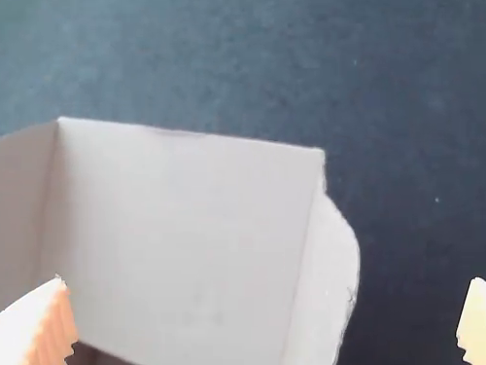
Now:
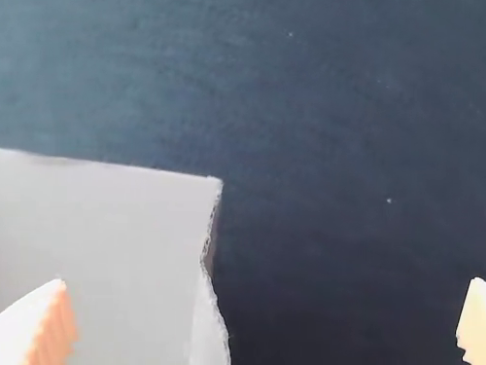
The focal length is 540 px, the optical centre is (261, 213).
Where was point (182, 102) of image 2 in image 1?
[259, 114]
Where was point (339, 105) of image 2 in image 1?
[396, 122]
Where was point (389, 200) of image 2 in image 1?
[436, 199]
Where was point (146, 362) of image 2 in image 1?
[243, 304]
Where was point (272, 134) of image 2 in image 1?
[339, 144]
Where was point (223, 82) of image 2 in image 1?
[296, 98]
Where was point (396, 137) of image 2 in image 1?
[442, 149]
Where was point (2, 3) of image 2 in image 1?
[81, 16]
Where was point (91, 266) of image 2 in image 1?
[202, 221]
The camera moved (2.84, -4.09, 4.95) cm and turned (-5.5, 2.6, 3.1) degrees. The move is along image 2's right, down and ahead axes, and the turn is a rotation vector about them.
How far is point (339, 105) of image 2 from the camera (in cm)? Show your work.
Same point in image 1: (396, 122)
Lens distortion: too large to triangulate
Depth by eye ≈ 32.3 cm
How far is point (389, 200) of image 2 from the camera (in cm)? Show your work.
Same point in image 1: (436, 199)
Lens distortion: too large to triangulate
Depth by eye ≈ 30.3 cm
